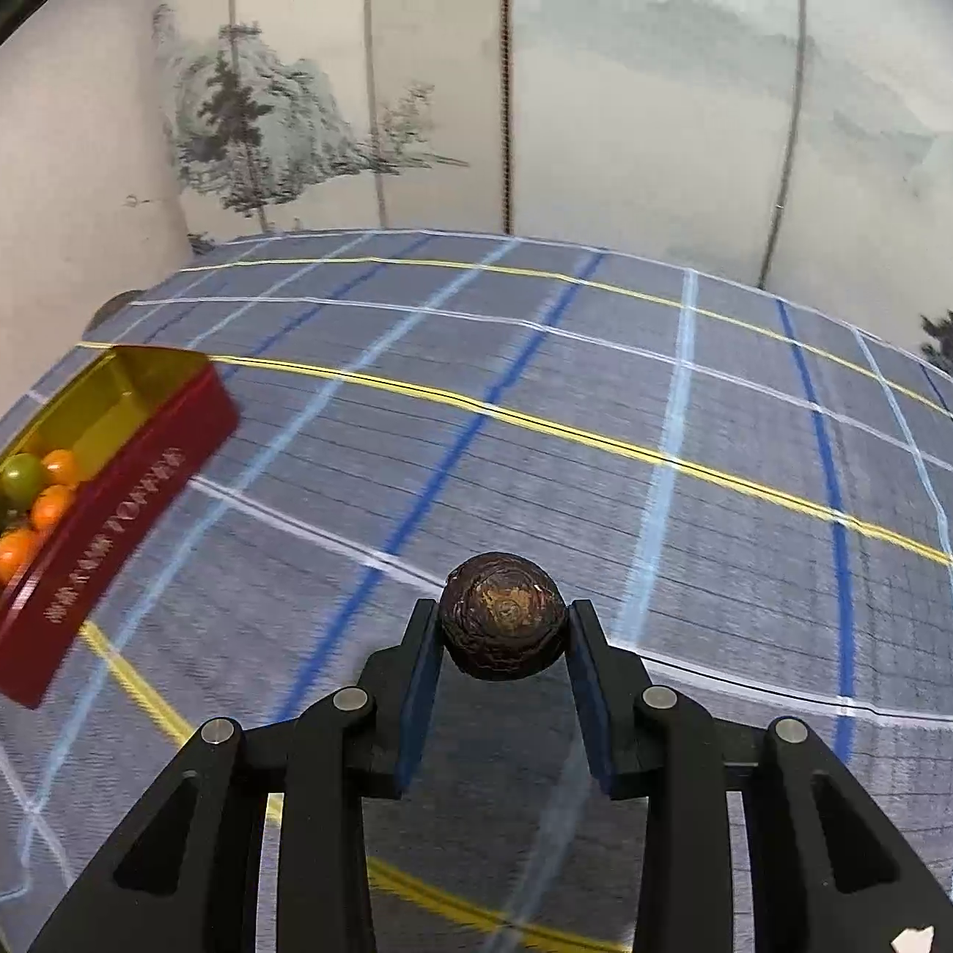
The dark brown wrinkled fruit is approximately 32 mm in width.
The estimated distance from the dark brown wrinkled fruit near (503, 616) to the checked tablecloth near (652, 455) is 152 mm.
